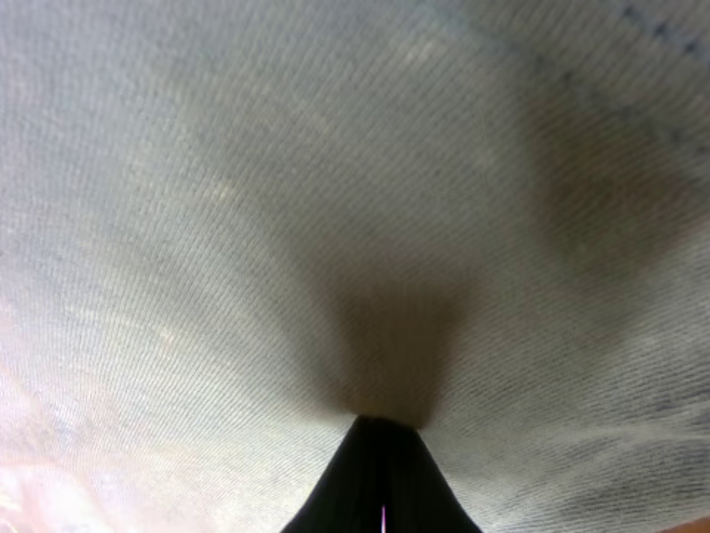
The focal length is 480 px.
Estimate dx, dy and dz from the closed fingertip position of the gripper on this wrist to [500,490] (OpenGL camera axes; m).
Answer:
(0.025, -0.011, -0.001)

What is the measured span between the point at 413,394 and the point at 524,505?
0.041 meters

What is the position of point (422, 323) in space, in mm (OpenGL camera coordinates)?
(10, -8, -69)

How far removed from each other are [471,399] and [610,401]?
0.068 feet

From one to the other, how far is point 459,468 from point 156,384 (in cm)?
6.7

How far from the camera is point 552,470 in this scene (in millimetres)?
85

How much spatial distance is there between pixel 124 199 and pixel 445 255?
0.152ft

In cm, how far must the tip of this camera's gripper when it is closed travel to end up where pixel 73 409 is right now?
8.7

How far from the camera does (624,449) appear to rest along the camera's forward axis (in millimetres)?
76

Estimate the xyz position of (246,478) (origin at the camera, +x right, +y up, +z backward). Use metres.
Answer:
(-0.029, -0.056, -0.129)

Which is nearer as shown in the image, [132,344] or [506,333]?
[506,333]

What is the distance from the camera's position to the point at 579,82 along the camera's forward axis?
0.141ft

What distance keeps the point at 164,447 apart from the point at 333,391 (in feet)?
0.222

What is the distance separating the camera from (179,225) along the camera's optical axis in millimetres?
70

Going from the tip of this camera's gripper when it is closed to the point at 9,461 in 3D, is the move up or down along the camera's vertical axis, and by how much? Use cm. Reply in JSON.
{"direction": "down", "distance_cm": 3.6}

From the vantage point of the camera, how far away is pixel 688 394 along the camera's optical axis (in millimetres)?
65

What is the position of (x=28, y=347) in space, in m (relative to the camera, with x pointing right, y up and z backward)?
(-0.074, -0.018, -0.113)

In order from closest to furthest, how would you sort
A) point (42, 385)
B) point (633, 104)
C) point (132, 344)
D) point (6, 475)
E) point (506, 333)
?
point (633, 104)
point (506, 333)
point (132, 344)
point (42, 385)
point (6, 475)

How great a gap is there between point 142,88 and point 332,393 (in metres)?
0.058

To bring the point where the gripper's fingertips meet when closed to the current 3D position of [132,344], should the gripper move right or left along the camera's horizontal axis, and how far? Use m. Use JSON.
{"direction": "left", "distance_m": 0.049}

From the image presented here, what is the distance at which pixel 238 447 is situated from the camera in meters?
0.117

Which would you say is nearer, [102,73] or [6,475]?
[102,73]

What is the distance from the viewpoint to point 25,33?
5.7 centimetres

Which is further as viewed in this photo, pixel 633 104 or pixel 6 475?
pixel 6 475

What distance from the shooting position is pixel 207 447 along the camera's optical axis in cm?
12.2

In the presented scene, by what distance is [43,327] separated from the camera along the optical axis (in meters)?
0.105

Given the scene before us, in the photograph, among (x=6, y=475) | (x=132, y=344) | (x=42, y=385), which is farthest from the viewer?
(x=6, y=475)
